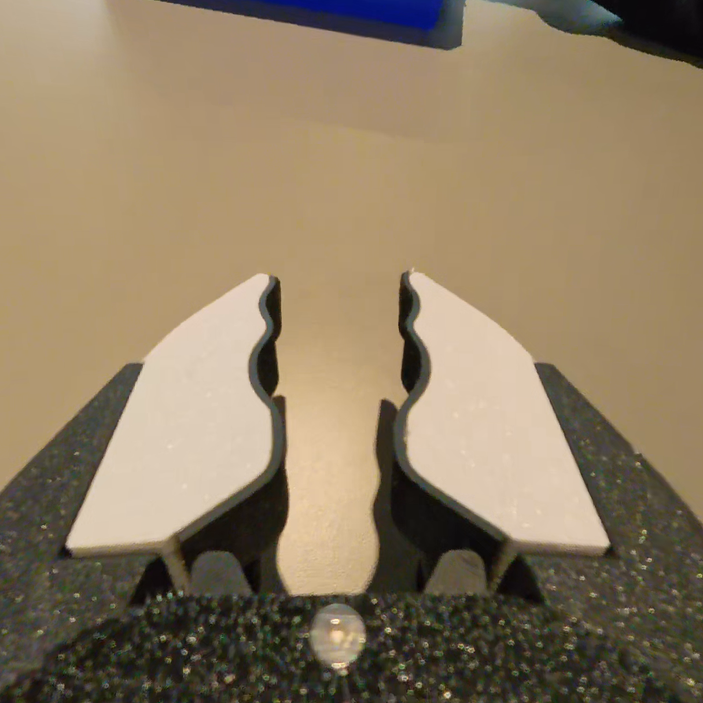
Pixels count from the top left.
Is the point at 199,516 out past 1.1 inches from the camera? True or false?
true
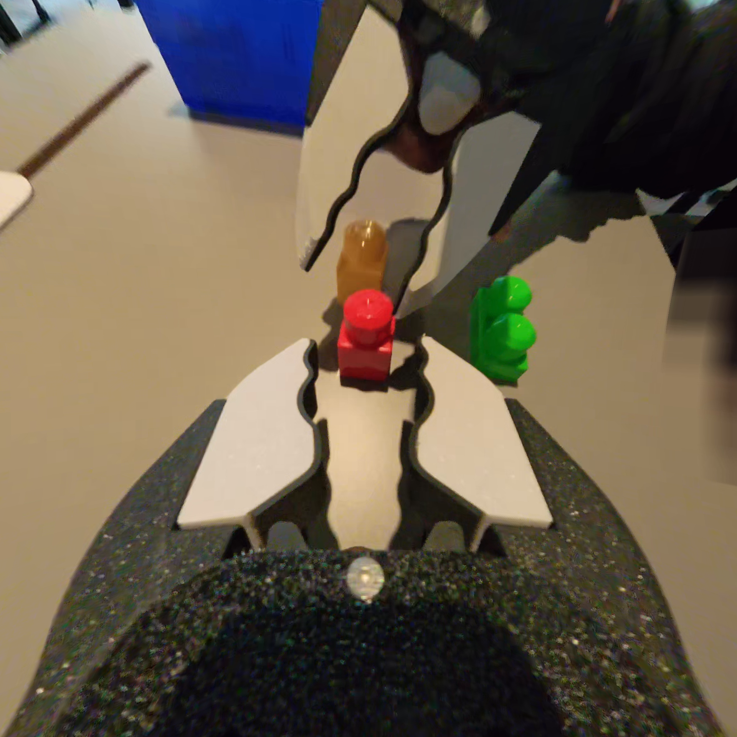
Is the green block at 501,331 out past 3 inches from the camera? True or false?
true
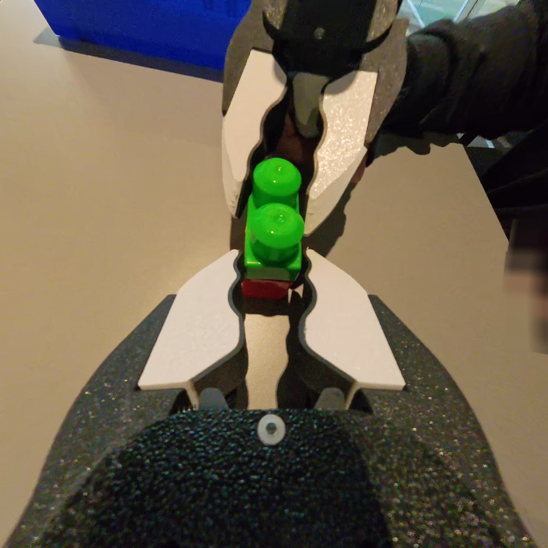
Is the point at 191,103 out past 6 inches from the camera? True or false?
true
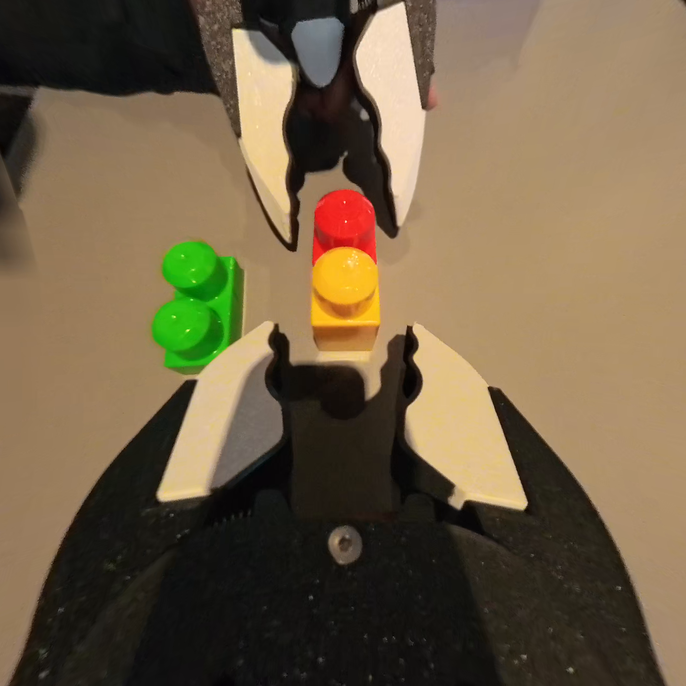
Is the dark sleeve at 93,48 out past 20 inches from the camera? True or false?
false
